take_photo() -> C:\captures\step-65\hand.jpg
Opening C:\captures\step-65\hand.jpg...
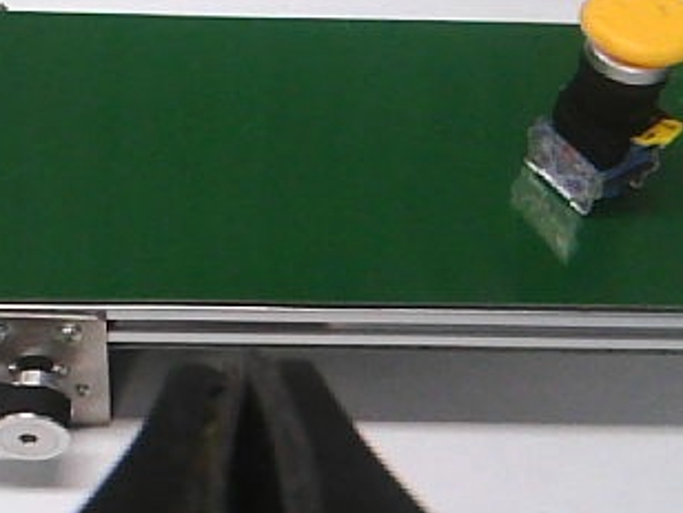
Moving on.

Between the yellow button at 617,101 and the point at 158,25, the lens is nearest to the yellow button at 617,101.
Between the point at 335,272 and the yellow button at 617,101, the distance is 11 cm.
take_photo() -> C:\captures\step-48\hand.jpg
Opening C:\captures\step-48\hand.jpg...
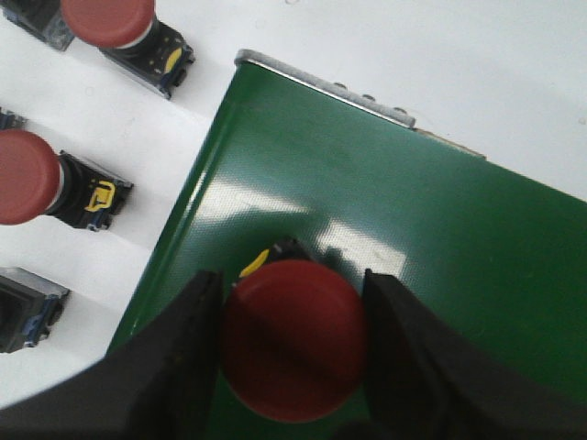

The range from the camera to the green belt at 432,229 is 18 cm.
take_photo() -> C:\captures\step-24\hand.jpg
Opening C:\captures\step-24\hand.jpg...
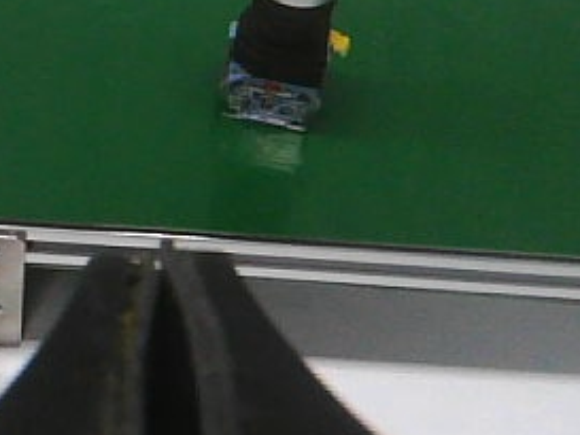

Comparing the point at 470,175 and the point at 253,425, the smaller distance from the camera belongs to the point at 253,425.
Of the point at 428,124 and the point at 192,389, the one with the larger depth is the point at 428,124.
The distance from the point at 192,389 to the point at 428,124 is 31 cm.
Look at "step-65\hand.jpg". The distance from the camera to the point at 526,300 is 37 cm.
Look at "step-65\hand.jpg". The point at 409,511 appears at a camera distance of 8 cm.
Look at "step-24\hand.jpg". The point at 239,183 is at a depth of 36 cm.
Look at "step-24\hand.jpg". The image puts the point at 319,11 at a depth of 34 cm.
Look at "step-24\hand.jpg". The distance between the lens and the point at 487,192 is 38 cm.
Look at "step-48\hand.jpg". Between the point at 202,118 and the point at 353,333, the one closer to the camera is the point at 353,333.
